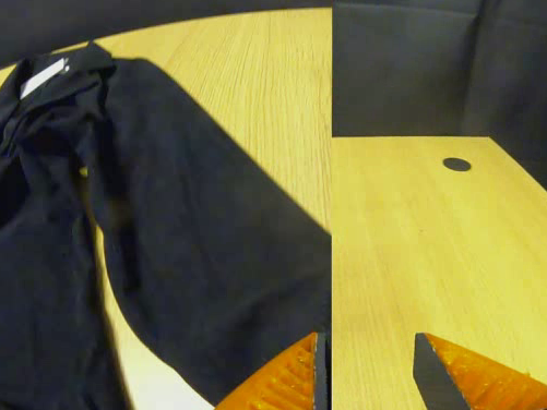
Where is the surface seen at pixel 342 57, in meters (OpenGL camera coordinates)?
(0.128, 0.336, -0.654)

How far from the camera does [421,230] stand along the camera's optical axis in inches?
17.21

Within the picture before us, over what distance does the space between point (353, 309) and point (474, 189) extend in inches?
12.91

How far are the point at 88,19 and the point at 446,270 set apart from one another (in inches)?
34.64

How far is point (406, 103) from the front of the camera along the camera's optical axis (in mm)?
686

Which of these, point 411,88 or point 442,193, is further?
point 411,88

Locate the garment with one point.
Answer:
(47, 227)

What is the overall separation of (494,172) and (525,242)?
0.211 meters

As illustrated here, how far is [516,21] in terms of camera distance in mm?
544

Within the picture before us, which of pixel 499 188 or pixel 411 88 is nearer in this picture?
pixel 499 188

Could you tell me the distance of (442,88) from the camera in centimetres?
65.7

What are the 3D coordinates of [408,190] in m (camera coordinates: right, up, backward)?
(0.206, 0.027, -0.521)

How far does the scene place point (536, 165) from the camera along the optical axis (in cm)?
73.6

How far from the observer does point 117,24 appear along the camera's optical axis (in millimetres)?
656

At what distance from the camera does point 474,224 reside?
0.435 meters

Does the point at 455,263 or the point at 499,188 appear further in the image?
the point at 499,188

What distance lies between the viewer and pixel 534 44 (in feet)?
1.861

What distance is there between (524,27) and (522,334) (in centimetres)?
71.5

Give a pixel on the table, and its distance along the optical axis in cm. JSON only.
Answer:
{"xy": [430, 248], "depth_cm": 40.5}
